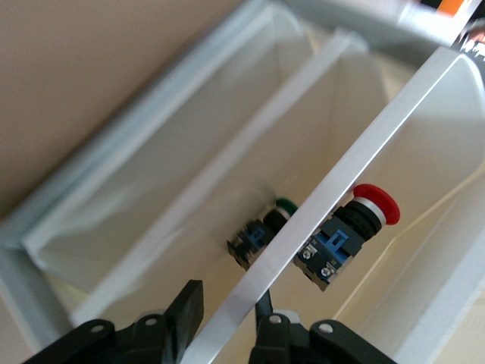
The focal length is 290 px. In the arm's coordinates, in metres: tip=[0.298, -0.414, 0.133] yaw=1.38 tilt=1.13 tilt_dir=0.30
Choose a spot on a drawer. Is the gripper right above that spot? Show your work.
Drawer: at (318, 204)
Where the gripper would land: (173, 241)
Error right in the image ≈ 0.057 m
Error up in the image ≈ 0.043 m
Image right, in the arm's axes = (cos(yaw), sin(yaw)) = (cos(1.38), sin(1.38)) = (0.190, 0.982)
Image up, in the arm's axes = (-sin(yaw), cos(yaw)) = (-0.982, 0.190)
Move = error right * image right + error up * image up = 0.057 * (0.190, 0.982) + 0.043 * (-0.982, 0.190) = (-0.031, 0.064) m
Target = tip + move = (0.298, -0.414) + (-0.031, 0.064) = (0.267, -0.350) m
Length of the move = sqrt((-0.031)^2 + 0.064^2) = 0.071 m
Lined up (within 0.02 m)? 0.071 >= 0.02, so no
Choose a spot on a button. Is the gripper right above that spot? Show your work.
Button: at (350, 232)
Where the gripper would land: (173, 241)
Error right in the image ≈ 0.093 m
Error up in the image ≈ -0.023 m (as if seen from straight overhead; perspective puts the point's pixel above the landing spot)
Image right, in the arm's axes = (cos(yaw), sin(yaw)) = (cos(1.38), sin(1.38)) = (0.190, 0.982)
Image up, in the arm's axes = (-sin(yaw), cos(yaw)) = (-0.982, 0.190)
Move = error right * image right + error up * image up = 0.093 * (0.190, 0.982) + (-0.023) * (-0.982, 0.190) = (0.040, 0.087) m
Target = tip + move = (0.298, -0.414) + (0.040, 0.087) = (0.338, -0.327) m
Length of the move = sqrt(0.040^2 + 0.087^2) = 0.096 m
Lined up (within 0.02 m)? 0.096 >= 0.02, so no
